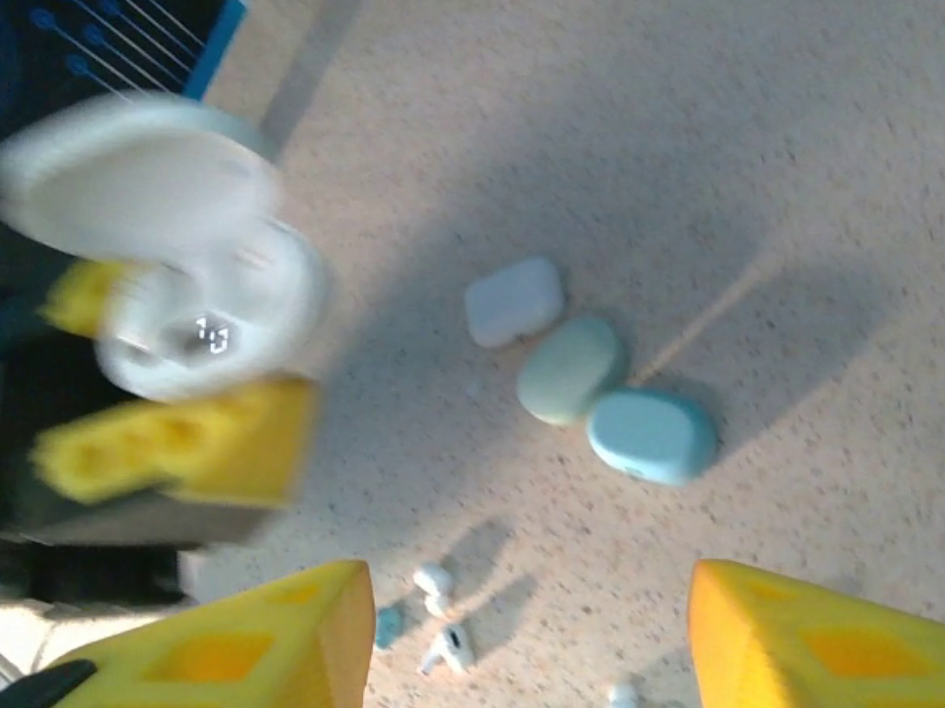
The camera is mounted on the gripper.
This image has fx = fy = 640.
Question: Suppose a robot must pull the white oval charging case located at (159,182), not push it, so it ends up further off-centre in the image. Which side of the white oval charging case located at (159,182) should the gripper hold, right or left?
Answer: left

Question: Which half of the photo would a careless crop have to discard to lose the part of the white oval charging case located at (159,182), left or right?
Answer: left

